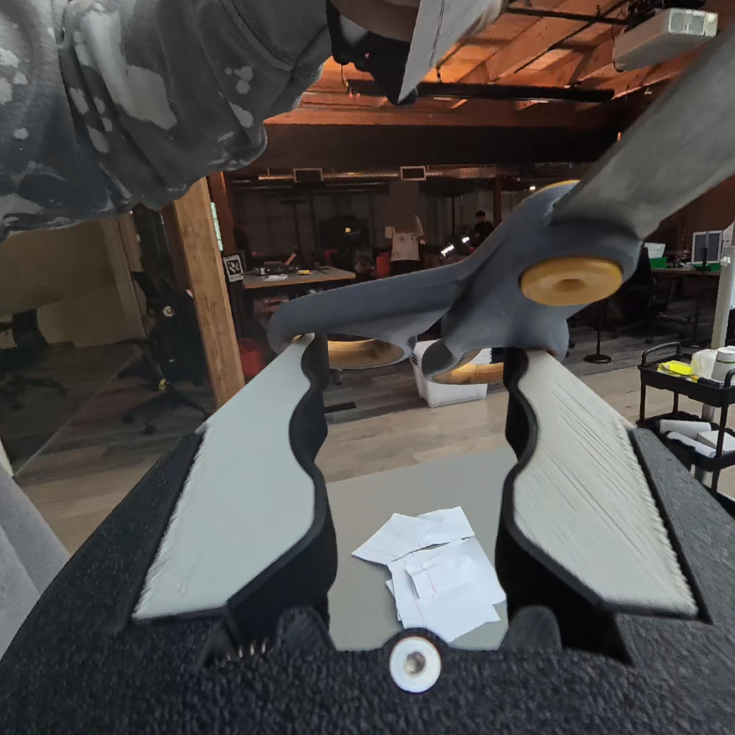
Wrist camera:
**Question:** What's the distance from my viewpoint to the spot at (x=84, y=375)? Reply in plain English.
**Answer:** The distance between the lens and the spot at (x=84, y=375) is 429.0 cm.

**Question:** Distance from the spot at (x=403, y=604) to the spot at (x=84, y=375)? Reply in plain English.
**Answer:** The spot at (x=84, y=375) and the spot at (x=403, y=604) sit about 441.1 cm from each other.

**Question:** How far apart, point to point, are the spot at (x=70, y=458) and the spot at (x=424, y=49)? Reply in plain English.
**Answer:** The real-world distance between the spot at (x=70, y=458) and the spot at (x=424, y=49) is approximately 373.4 cm.

**Question:** Is the spot at (x=160, y=401) more than 200 cm from where the picture was taken? Answer yes or no.
**Answer:** yes

**Question:** depth from camera for the spot at (x=423, y=575)
Reply in plain English.
**Answer:** Seen from the camera, the spot at (x=423, y=575) lies at a depth of 69.1 cm.

**Question:** The spot at (x=424, y=49): less than 20 cm from camera? Answer yes or no.
**Answer:** yes

**Question:** the camera and the spot at (x=403, y=604) less than 40 cm apart? Answer yes or no.
**Answer:** no

**Question:** Compute the depth of the spot at (x=18, y=518) in camera coordinates. Reply in plain English.
**Answer:** The camera is separated from the spot at (x=18, y=518) by 24.5 cm.

